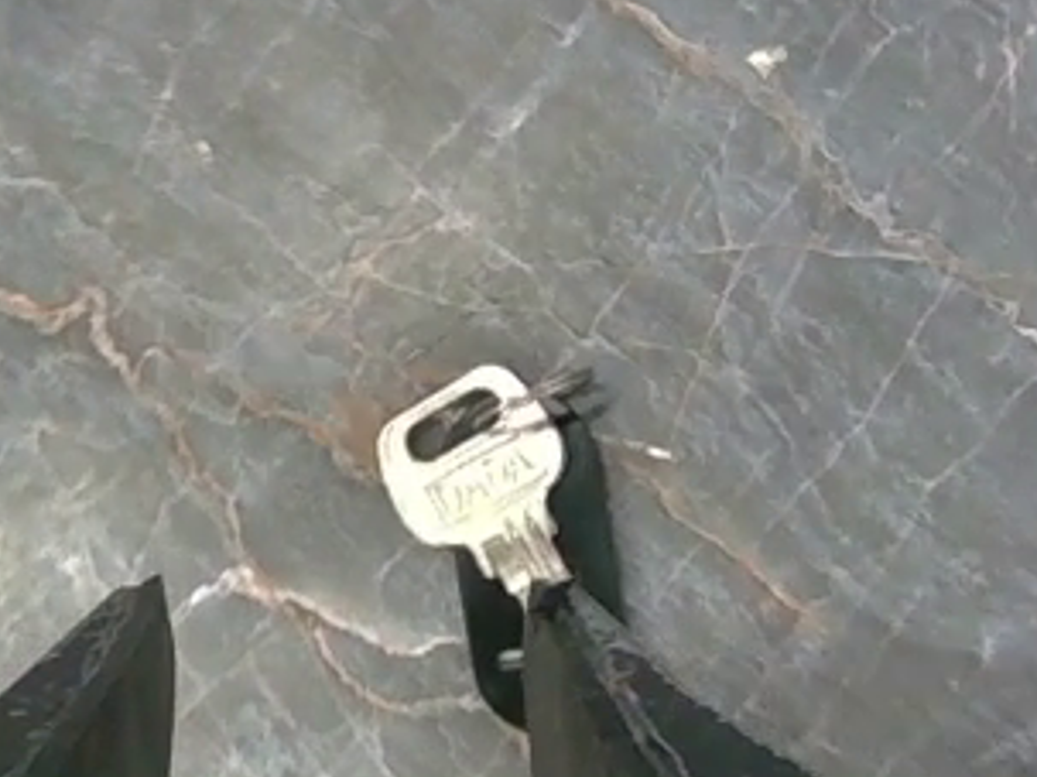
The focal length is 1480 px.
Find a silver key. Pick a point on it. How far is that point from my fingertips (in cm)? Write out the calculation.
Where the fingertips would meet: pixel (346, 616), depth: about 15.0 cm
Silver key: pixel (463, 494), depth: about 20.7 cm
Ahead = object depth - fingertip depth = 20.7 - 15.0 = 5.7 cm
Right of the fingertips: about 1.6 cm
Down from the fingertips: about -1.1 cm
Straight-line distance = sqrt(ahead^2 + right^2 + down^2) = sqrt(5.7^2 + 1.6^2 + (-1.1)^2) = 6.0 cm
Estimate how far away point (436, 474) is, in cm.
20.8
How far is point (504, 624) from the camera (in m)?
0.21
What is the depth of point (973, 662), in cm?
19.5
